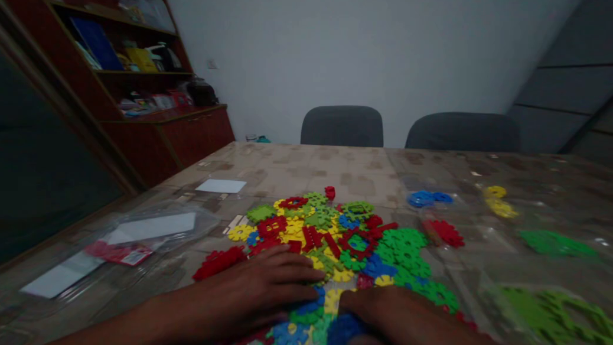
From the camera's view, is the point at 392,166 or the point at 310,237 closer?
the point at 310,237

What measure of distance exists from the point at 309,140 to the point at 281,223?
652mm

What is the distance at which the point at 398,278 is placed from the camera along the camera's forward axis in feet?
0.899

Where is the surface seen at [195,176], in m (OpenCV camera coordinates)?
(-0.317, 0.012, 0.557)

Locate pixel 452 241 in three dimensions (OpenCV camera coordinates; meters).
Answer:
(0.244, 0.151, 0.320)

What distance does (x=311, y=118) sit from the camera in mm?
904

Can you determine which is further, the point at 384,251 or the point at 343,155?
the point at 343,155

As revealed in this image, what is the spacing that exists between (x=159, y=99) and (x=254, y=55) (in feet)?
2.898

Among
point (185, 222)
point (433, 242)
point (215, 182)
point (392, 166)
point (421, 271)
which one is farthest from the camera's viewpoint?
point (392, 166)

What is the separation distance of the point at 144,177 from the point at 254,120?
1.030 meters

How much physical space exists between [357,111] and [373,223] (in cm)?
75.3

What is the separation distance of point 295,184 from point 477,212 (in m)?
0.408

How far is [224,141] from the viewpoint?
1.837m

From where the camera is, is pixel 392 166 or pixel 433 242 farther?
pixel 392 166

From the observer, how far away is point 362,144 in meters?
0.899

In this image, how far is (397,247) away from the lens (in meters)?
0.318

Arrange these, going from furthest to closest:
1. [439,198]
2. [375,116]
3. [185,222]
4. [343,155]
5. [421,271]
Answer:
[375,116], [343,155], [439,198], [185,222], [421,271]

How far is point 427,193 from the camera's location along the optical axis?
442 mm

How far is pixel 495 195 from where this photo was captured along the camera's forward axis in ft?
1.361

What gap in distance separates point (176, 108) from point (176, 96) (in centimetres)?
19.8

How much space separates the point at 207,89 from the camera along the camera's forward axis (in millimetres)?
1531

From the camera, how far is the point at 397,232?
0.339 m

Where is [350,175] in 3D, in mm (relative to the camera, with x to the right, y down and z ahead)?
(129, 9, 541)
